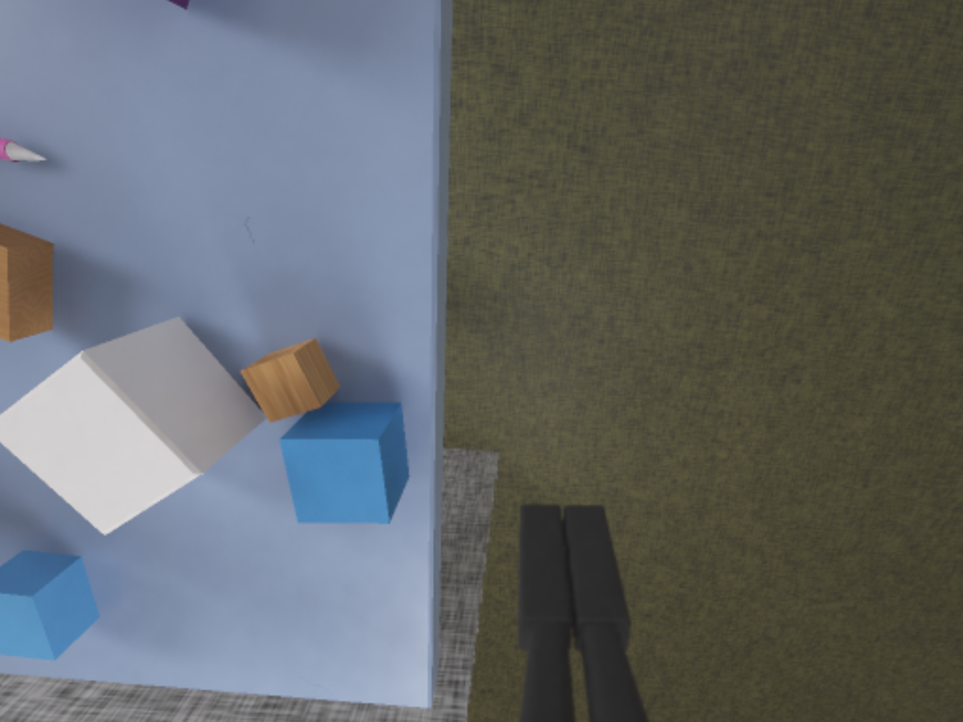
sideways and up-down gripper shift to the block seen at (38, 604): 24 centimetres left / 11 centimetres down.
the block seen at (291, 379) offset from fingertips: 10 centimetres left / 0 centimetres up / 9 centimetres forward.
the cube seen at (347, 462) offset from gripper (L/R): 8 centimetres left.
